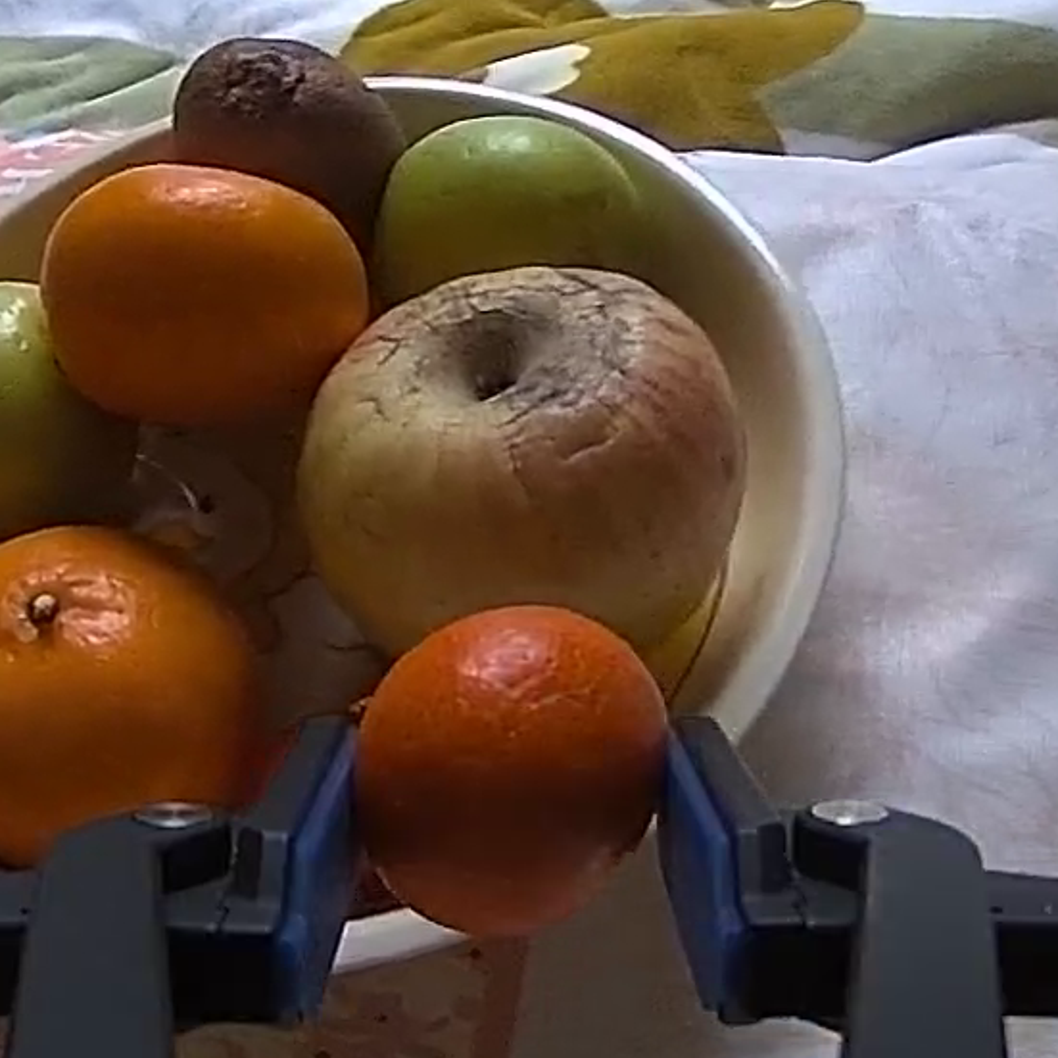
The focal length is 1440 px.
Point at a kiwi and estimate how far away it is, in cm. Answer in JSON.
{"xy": [283, 112], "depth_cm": 27.2}
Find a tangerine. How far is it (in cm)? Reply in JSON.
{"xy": [505, 753], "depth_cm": 13.0}
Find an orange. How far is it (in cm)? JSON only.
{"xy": [79, 674], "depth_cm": 21.3}
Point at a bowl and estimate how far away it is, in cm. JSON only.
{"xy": [721, 267], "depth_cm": 28.2}
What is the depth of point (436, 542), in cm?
21.6
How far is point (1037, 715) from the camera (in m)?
0.246
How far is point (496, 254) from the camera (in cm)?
27.1
